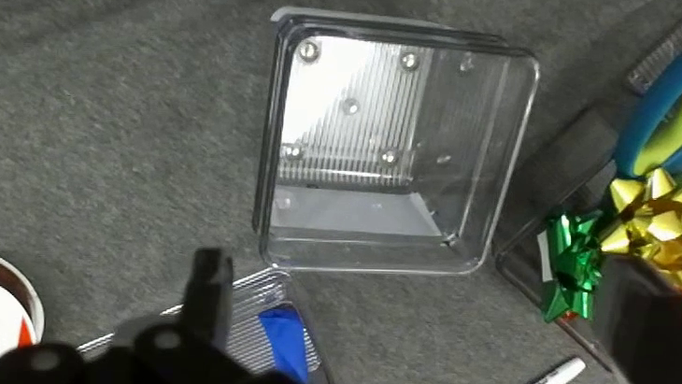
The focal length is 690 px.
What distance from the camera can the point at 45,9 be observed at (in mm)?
321

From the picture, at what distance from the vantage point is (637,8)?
1.301ft

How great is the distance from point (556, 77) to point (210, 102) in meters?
0.197

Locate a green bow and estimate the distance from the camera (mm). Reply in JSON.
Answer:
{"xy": [574, 265], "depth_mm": 378}

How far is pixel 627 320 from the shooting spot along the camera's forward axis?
0.152m

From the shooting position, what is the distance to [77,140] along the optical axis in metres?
0.352

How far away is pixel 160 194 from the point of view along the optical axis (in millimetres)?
377

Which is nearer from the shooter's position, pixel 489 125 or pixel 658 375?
pixel 658 375

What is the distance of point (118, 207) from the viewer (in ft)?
1.226

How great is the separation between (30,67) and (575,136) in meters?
0.310

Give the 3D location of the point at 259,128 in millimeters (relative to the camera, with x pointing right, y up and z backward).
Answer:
(-45, 35, -374)

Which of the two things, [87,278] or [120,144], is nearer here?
[120,144]

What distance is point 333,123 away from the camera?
1.205 feet

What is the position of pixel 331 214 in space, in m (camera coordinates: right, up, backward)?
(-0.005, -0.012, -0.351)

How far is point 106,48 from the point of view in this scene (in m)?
0.335

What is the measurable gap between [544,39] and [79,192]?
0.270 meters

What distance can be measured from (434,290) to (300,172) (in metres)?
0.137

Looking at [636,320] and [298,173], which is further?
[298,173]

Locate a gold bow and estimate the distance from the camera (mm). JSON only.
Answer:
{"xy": [660, 226], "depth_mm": 381}
